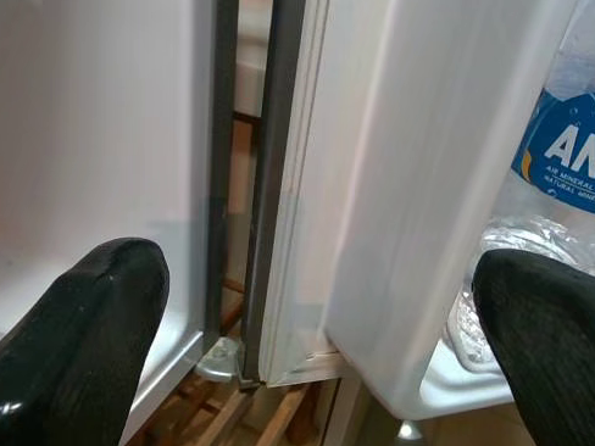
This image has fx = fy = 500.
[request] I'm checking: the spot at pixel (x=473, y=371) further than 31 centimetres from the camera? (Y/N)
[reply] N
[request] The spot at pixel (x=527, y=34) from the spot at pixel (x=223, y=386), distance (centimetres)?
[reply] I get 25.1 centimetres.
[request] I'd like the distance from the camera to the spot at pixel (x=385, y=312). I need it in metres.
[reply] 0.223 metres or so.
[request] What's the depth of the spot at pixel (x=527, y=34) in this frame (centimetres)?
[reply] The camera is 14.3 centimetres from the spot at pixel (x=527, y=34).
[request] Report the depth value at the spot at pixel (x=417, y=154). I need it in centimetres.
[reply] That's 18.7 centimetres.
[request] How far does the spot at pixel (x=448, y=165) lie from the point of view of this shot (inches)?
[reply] Maybe 6.9 inches.
